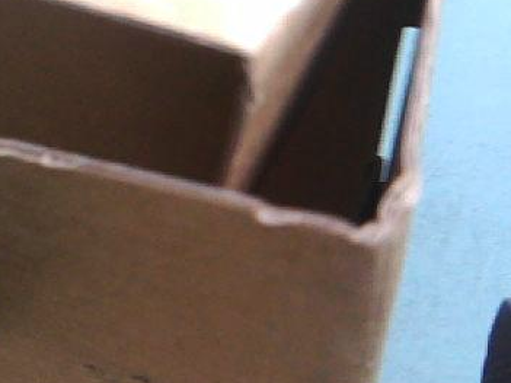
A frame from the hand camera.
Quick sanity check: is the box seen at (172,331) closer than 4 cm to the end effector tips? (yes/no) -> yes
